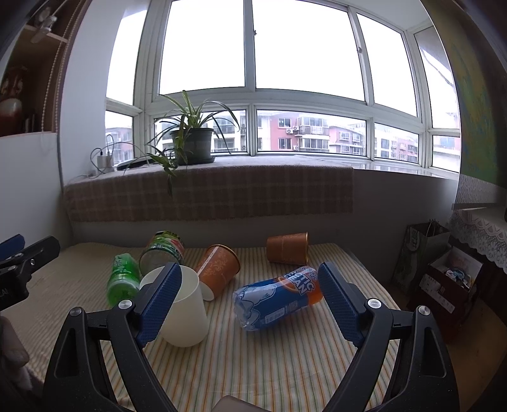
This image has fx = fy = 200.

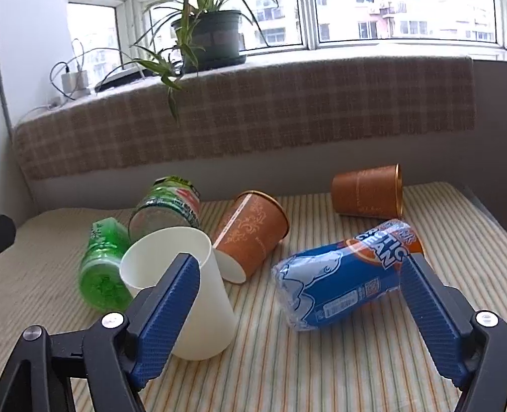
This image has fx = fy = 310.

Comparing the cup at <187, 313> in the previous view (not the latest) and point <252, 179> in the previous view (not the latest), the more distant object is point <252, 179> in the previous view (not the latest).
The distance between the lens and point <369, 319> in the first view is 6.1cm.
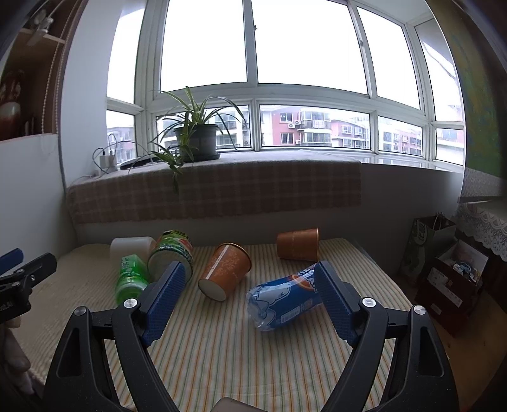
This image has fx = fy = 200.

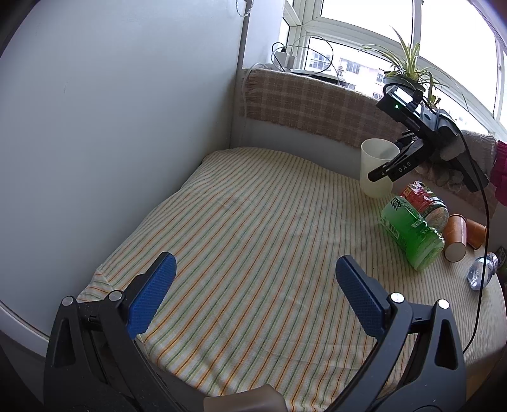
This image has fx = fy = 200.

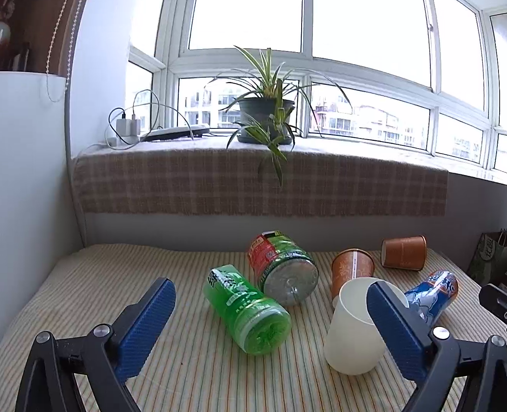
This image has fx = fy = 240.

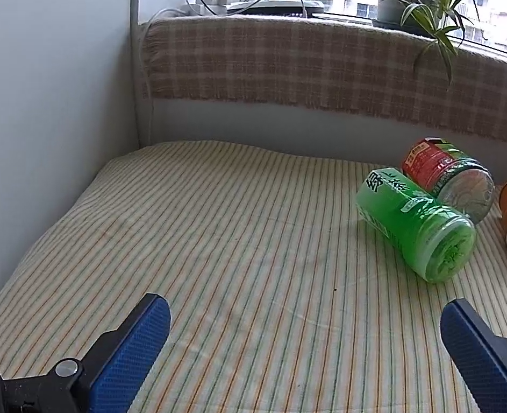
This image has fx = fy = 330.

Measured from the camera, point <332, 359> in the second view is 22.0cm away.
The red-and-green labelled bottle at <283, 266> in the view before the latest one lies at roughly 29.0cm from the camera.
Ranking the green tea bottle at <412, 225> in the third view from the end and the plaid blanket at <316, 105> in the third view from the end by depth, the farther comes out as the plaid blanket.
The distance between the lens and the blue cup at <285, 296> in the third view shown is 22.2cm.
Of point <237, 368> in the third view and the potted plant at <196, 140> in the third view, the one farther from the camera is the potted plant at <196, 140> in the third view.
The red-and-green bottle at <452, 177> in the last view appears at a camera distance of 28.0cm.
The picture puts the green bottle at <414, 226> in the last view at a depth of 24.9cm.
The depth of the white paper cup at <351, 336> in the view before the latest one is 17.9cm.
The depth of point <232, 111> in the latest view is 51.2cm.
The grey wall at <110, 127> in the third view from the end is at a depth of 16.5cm.
